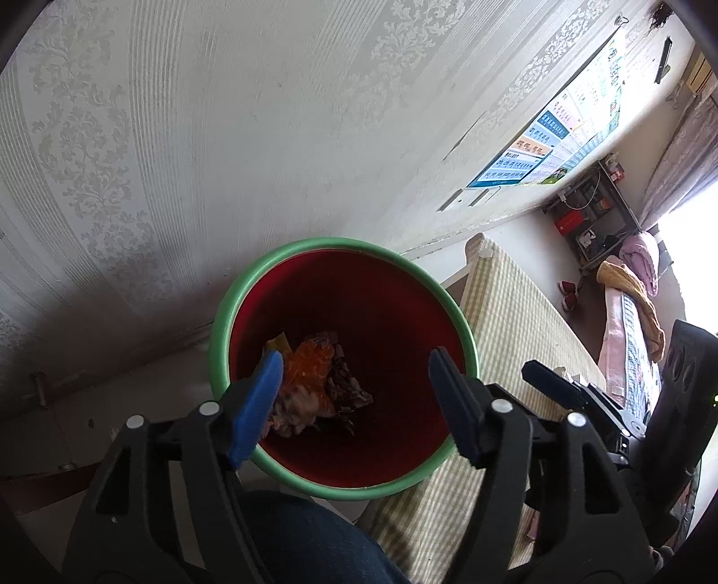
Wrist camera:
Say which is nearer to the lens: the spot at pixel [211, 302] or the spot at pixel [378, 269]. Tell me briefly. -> The spot at pixel [378, 269].
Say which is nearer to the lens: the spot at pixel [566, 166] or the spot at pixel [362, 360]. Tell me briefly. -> The spot at pixel [362, 360].
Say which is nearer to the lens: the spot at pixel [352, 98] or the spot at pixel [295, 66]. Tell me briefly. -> The spot at pixel [295, 66].
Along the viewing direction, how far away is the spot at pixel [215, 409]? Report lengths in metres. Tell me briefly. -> 0.071 metres from the camera.
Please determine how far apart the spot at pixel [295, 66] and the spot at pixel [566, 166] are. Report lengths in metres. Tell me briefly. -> It comes to 1.445 metres.
